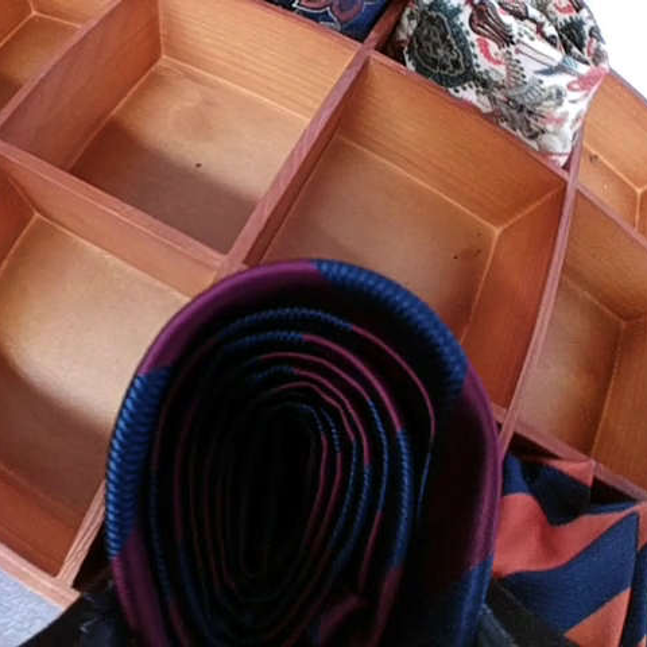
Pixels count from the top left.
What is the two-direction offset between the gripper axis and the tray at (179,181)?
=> 3.9 cm left and 7.1 cm up
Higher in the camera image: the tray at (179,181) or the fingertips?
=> the tray at (179,181)
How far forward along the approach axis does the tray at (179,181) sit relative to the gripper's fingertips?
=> 10.3 cm
